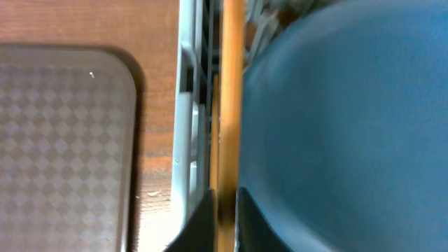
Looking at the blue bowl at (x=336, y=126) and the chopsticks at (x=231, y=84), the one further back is the blue bowl.
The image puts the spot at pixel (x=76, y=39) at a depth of 0.245 m.
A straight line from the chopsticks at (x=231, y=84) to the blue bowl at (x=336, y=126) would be 0.071 m long.
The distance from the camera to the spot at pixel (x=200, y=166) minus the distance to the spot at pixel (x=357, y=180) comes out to 0.045 m.
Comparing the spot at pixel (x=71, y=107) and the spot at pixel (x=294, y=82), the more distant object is the spot at pixel (x=71, y=107).
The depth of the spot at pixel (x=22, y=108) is 0.237 m.
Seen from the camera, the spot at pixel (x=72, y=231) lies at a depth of 0.223 m.
